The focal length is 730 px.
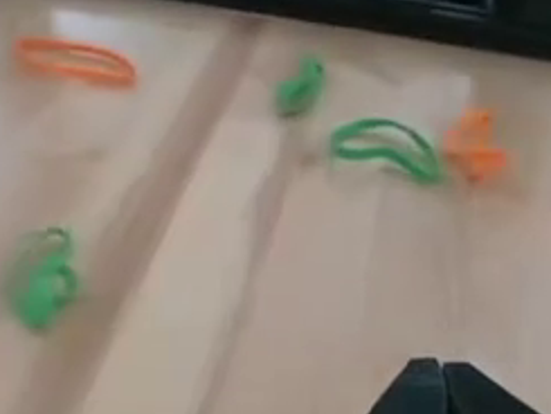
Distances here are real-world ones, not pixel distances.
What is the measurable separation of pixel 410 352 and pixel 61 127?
0.730 ft

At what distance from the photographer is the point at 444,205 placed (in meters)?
0.361

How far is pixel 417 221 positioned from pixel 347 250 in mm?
42

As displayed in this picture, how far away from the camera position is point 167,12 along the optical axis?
50.6cm

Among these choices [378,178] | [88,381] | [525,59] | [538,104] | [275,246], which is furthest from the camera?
[525,59]

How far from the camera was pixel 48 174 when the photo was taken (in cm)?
37.2

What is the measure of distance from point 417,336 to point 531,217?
4.14 inches

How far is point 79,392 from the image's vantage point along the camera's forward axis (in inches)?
10.79

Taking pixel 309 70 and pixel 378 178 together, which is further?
pixel 309 70

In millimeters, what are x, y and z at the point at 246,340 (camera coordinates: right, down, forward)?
(-11, 54, 294)

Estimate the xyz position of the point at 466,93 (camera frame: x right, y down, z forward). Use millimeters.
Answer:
(119, -70, 445)

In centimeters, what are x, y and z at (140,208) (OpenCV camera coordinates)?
(-6.2, 0.1, 35.5)

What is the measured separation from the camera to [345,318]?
303 mm

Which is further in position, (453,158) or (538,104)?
(538,104)

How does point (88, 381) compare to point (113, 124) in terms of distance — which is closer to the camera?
point (88, 381)

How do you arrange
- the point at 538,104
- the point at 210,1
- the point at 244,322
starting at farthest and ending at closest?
the point at 210,1 → the point at 538,104 → the point at 244,322

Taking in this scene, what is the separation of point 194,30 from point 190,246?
0.202m

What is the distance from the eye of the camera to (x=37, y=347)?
0.953 ft

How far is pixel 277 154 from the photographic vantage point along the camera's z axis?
0.390m

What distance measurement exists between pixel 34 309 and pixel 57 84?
172 millimetres

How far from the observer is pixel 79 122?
406 millimetres

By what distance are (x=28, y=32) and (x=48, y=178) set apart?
0.487ft

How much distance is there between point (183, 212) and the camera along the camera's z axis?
35.3 centimetres
